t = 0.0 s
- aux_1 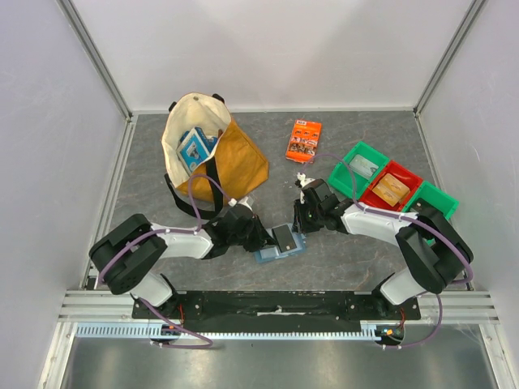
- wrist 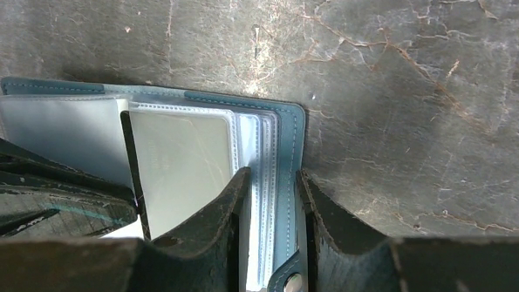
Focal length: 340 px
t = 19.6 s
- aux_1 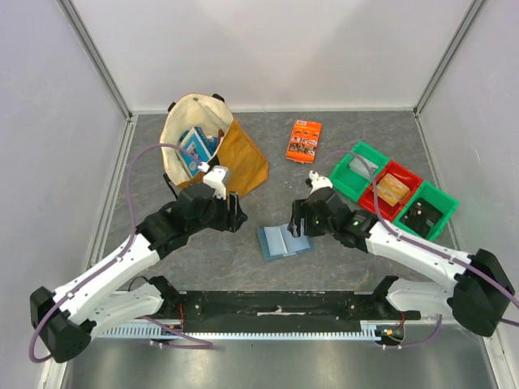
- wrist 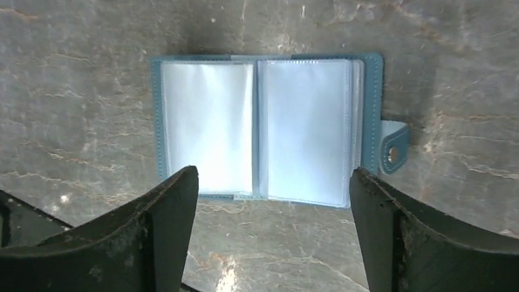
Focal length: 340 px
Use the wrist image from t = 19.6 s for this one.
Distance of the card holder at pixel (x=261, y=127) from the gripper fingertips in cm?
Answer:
approx. 8.7 cm
